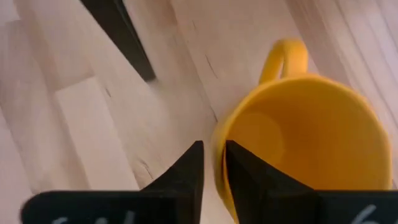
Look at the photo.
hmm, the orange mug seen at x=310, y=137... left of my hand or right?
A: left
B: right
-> B
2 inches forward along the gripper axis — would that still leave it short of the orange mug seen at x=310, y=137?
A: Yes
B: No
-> B
